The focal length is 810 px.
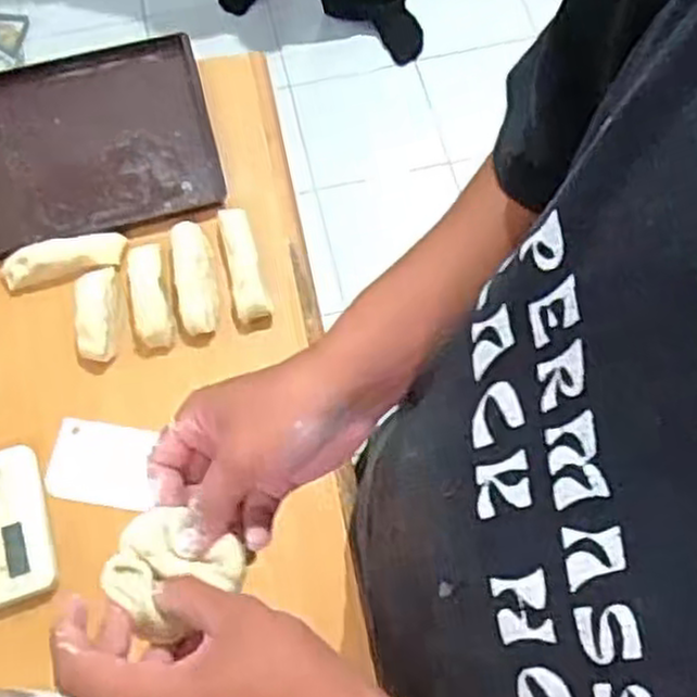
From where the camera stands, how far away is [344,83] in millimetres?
1895

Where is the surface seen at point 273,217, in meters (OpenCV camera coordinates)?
(-0.080, -0.138, 0.858)

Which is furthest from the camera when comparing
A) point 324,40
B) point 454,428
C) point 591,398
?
point 324,40

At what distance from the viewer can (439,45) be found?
1939 millimetres

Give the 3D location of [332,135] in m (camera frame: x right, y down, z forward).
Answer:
(-0.036, -0.487, 1.854)

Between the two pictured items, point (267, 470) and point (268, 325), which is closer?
point (267, 470)

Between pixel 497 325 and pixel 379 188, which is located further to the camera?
pixel 379 188

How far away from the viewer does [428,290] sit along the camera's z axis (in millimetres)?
438

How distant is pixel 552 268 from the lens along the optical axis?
0.280 meters

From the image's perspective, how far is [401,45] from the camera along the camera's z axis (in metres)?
1.932

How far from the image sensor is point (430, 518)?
0.365 metres

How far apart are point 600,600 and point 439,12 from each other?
6.486 ft

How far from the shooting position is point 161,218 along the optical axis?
2.797 ft

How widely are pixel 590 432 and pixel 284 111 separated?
1.736 m

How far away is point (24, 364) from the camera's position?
2.729ft

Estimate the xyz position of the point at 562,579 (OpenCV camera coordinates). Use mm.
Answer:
(71, 76, 266)

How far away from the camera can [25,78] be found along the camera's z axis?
3.086 feet

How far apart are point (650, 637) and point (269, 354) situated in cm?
62.6

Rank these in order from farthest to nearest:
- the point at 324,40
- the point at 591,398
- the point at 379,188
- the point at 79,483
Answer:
the point at 324,40 → the point at 379,188 → the point at 79,483 → the point at 591,398

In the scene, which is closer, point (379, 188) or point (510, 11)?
point (379, 188)

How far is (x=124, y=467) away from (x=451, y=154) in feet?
4.093

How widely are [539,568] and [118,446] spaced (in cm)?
56.4

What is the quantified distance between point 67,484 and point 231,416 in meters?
0.382
